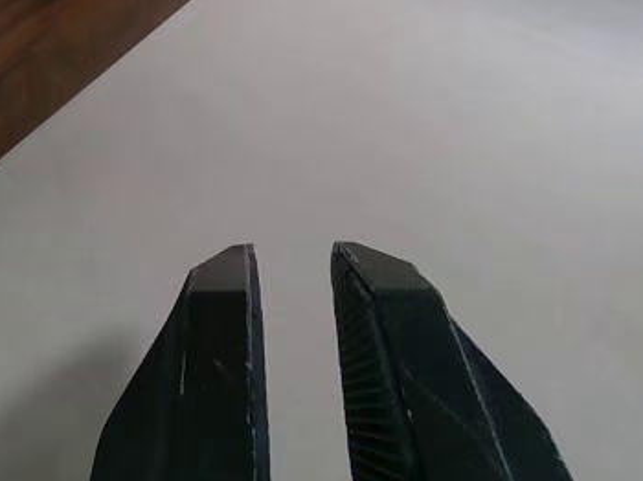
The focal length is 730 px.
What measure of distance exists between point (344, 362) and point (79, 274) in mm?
60

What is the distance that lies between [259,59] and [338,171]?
4.0 centimetres

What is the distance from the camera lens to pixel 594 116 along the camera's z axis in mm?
191

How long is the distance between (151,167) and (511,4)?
0.414 feet

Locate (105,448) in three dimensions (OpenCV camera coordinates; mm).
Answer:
(-20, 19, 65)

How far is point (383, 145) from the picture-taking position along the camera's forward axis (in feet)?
0.548

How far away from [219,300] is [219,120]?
0.089 meters

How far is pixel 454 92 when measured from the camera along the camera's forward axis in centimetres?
18.6

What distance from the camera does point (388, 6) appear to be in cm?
20.4

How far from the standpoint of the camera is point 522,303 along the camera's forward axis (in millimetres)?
147

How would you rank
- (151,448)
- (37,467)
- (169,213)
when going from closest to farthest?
1. (151,448)
2. (37,467)
3. (169,213)

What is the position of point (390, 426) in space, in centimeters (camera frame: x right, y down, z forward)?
(0.6, 1.7, 6.8)

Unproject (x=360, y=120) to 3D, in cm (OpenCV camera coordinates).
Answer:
(0.9, -2.8, 17.1)

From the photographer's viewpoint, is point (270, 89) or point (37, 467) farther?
point (270, 89)

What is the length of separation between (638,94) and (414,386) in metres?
0.160

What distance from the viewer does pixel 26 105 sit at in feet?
0.457

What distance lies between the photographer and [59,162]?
14.3 cm

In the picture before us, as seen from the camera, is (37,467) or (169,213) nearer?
(37,467)

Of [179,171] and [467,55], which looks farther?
[467,55]

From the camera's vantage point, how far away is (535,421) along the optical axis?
70mm

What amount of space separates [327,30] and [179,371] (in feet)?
0.463

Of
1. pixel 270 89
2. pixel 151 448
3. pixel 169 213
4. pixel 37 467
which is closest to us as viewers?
pixel 151 448

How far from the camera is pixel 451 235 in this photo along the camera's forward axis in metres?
0.154
